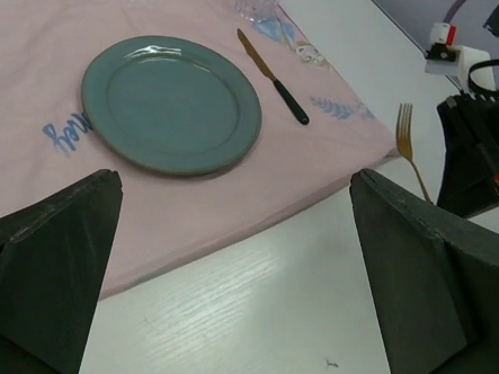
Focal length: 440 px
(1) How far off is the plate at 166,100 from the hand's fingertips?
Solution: 410 mm
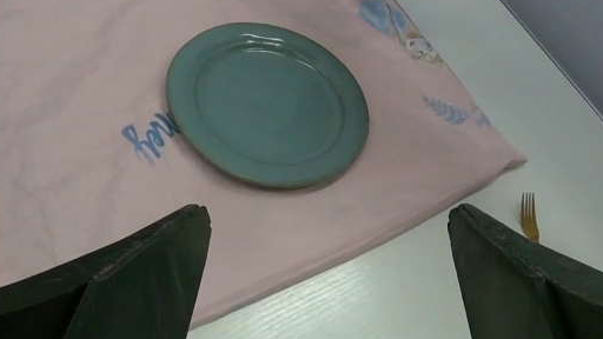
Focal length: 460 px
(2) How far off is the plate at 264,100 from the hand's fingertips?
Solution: 370 mm
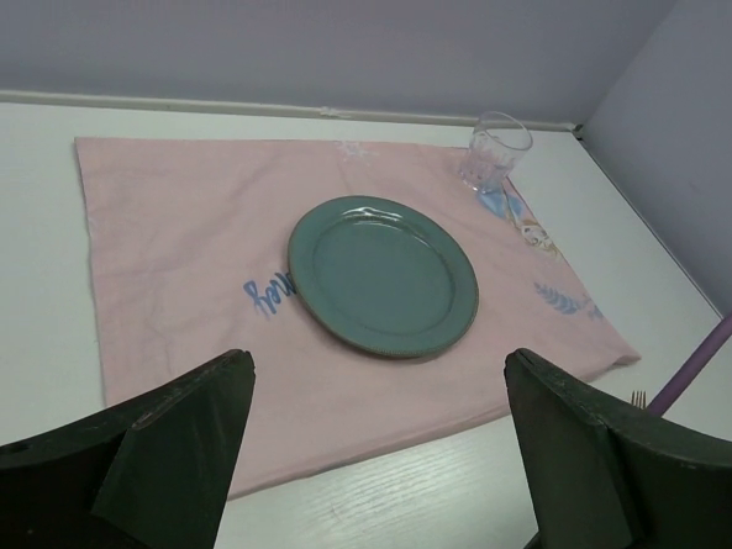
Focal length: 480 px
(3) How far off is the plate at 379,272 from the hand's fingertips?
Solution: 393 mm
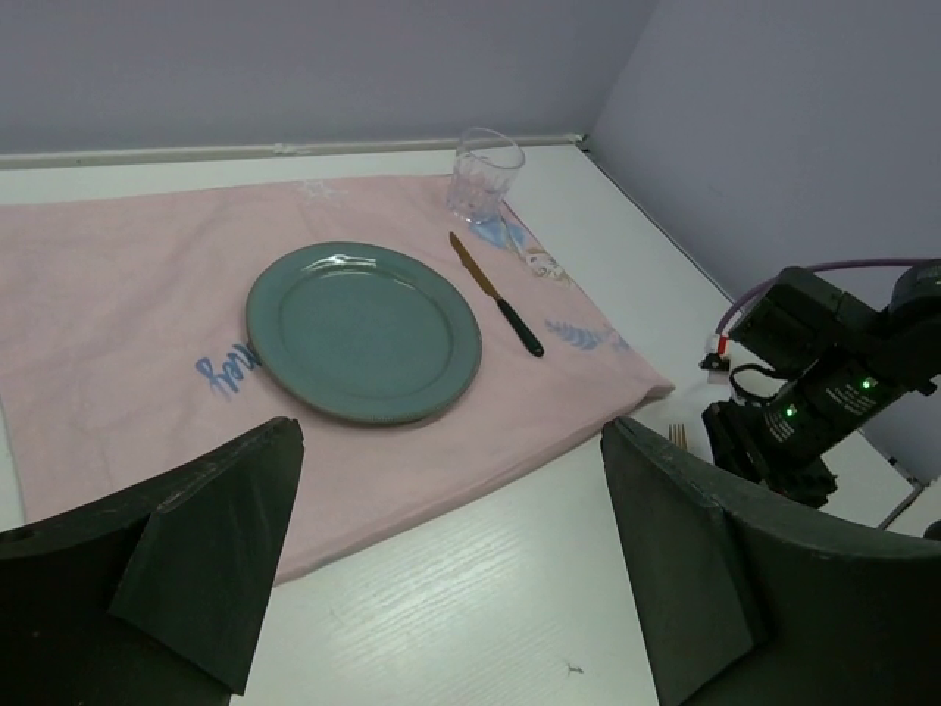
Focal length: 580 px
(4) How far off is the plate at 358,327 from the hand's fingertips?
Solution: 409 mm
